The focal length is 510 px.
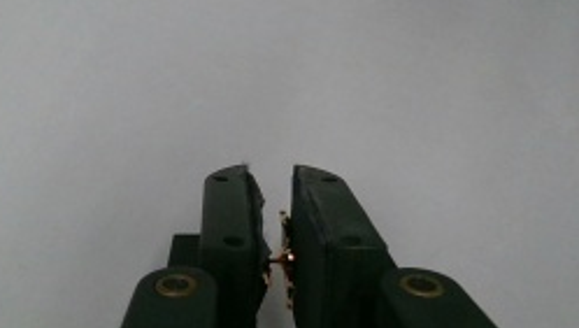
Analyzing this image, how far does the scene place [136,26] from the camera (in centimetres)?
15.5

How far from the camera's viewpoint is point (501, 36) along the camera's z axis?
0.544 ft

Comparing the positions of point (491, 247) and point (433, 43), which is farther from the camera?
point (433, 43)

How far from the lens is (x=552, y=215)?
0.137 m

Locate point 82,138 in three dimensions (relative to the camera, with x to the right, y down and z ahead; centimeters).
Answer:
(-5.7, -0.7, 13.5)

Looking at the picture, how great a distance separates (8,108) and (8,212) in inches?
1.30

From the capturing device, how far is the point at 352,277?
80 mm

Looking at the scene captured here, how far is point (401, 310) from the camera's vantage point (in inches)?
2.72

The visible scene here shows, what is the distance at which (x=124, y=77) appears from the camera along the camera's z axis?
146 millimetres

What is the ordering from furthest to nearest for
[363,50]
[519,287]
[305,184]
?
[363,50] → [519,287] → [305,184]

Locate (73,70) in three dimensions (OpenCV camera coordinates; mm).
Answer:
(-64, -28, 146)

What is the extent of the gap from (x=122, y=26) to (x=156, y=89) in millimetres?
27

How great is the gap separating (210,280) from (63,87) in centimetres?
9.7

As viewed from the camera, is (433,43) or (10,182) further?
(433,43)

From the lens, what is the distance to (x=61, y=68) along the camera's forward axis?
0.479ft

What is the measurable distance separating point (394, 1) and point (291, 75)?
0.045m

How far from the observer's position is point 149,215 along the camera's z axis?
127 millimetres

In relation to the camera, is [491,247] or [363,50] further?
[363,50]

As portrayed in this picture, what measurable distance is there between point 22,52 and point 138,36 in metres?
0.035

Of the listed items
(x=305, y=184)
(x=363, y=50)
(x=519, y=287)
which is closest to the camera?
(x=305, y=184)

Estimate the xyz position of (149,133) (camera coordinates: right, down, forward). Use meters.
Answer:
(-0.039, -0.008, 0.138)

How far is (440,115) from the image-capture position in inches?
5.88
